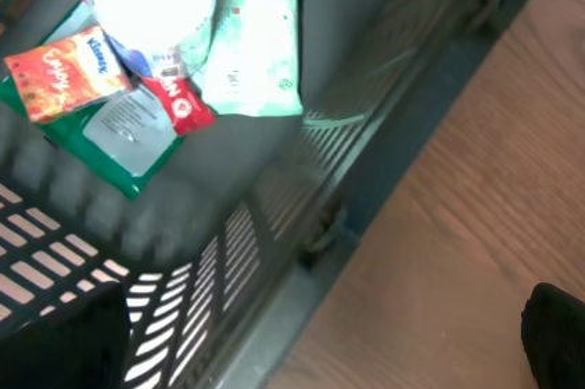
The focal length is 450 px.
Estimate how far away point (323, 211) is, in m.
0.154
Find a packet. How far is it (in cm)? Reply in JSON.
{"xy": [67, 74], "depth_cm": 33.5}
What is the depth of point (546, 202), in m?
0.466
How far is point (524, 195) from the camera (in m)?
0.463
